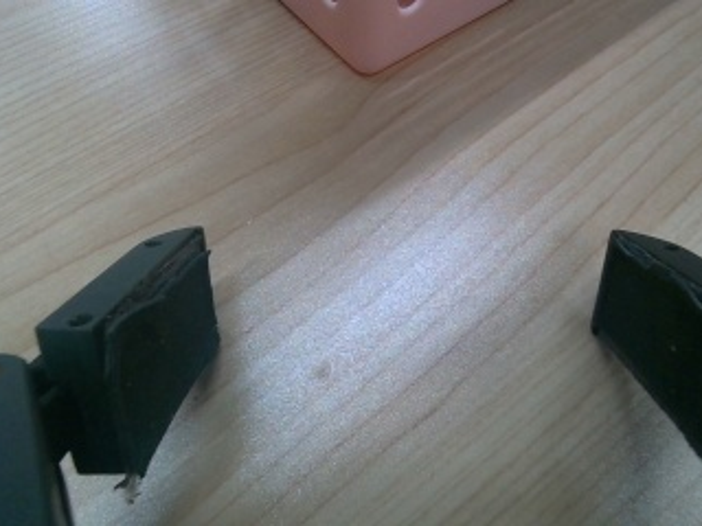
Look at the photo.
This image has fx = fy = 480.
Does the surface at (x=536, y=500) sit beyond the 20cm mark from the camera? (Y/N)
N
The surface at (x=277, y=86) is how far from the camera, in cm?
about 13.9cm
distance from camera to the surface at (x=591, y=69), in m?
about 0.138m
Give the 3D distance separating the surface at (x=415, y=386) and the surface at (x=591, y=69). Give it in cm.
about 10.8cm
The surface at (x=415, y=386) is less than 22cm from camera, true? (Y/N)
Y
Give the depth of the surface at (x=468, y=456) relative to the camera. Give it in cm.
about 9.5cm
